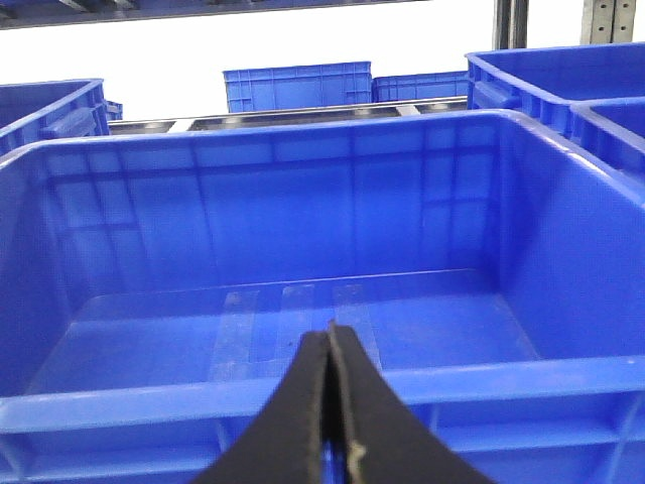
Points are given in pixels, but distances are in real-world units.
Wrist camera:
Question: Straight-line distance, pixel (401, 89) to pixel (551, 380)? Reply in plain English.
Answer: It's about 157.6 centimeters.

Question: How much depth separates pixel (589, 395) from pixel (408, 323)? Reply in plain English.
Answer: 25.1 centimeters more distance.

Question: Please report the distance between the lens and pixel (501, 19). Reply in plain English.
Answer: Looks like 163.8 centimeters.

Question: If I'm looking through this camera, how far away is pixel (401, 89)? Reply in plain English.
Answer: The depth is 163.6 centimeters.

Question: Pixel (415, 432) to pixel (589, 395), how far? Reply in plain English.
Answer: About 12.6 centimeters apart.

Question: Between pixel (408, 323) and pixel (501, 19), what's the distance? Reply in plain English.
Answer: The distance is about 152.8 centimeters.

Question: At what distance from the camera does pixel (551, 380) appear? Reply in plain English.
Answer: Depth: 15.9 centimeters.

